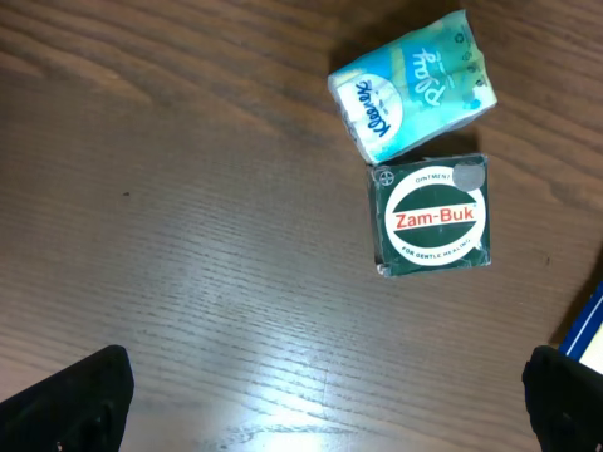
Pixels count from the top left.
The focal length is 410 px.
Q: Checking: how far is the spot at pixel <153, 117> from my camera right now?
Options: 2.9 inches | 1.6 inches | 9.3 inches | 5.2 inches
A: 9.3 inches
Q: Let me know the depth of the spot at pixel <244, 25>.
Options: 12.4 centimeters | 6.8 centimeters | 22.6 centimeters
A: 22.6 centimeters
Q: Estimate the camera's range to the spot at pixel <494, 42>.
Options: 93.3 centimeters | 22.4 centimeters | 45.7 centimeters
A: 22.4 centimeters
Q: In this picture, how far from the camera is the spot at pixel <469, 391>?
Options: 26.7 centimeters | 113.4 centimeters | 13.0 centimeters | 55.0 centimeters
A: 26.7 centimeters
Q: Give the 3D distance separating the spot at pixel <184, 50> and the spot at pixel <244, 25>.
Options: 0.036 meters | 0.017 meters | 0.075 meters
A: 0.036 meters
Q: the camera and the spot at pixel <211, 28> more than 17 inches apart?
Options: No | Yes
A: No
